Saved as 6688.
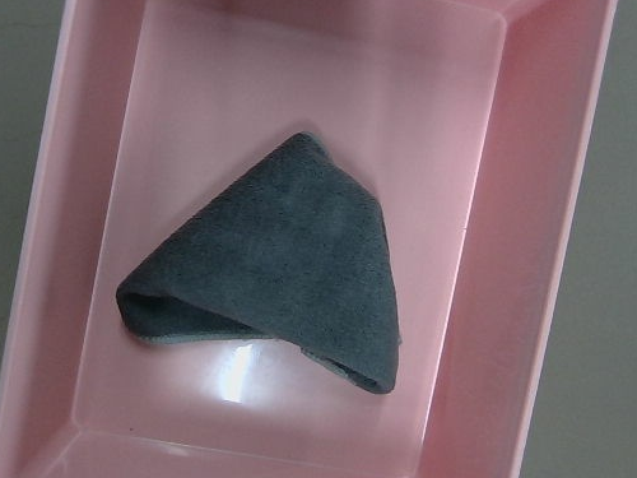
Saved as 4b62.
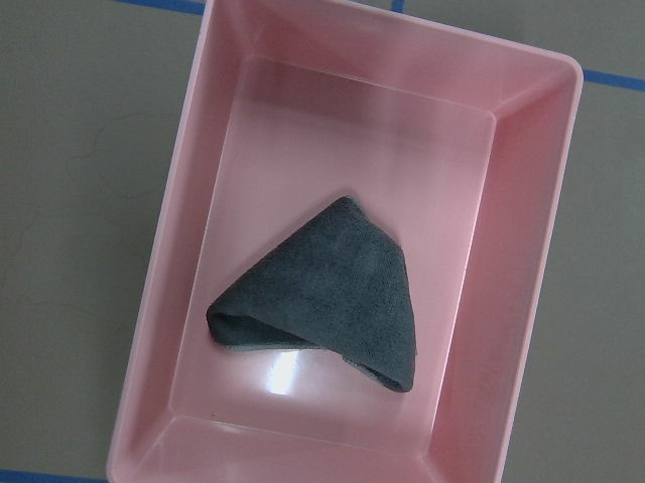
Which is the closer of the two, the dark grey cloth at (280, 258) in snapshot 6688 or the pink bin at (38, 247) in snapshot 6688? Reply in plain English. Checking the dark grey cloth at (280, 258) in snapshot 6688 against the pink bin at (38, 247) in snapshot 6688, the one with less depth is the pink bin.
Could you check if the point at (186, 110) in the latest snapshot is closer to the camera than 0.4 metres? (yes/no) Yes.
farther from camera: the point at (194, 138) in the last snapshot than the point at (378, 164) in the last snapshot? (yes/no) No.
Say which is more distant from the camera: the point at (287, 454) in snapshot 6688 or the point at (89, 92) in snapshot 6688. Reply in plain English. From the camera's viewpoint, the farther of the point at (287, 454) in snapshot 6688 and the point at (89, 92) in snapshot 6688 is the point at (287, 454) in snapshot 6688.
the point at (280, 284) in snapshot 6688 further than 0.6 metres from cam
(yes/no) No.
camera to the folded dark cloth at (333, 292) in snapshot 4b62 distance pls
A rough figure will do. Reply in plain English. The distance from the camera to the folded dark cloth at (333, 292) in snapshot 4b62 is 0.37 metres.
